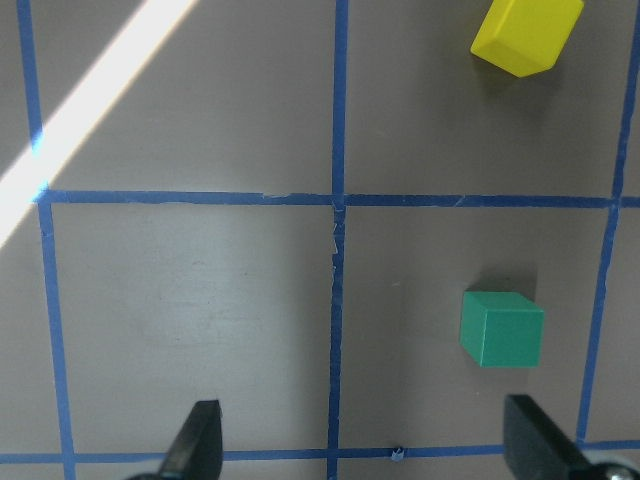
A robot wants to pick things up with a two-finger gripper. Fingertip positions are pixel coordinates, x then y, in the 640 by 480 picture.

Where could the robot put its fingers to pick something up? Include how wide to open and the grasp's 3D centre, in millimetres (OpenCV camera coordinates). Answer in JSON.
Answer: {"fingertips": [[495, 372], [500, 275]], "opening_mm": 88, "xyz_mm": [150, 71, 398]}

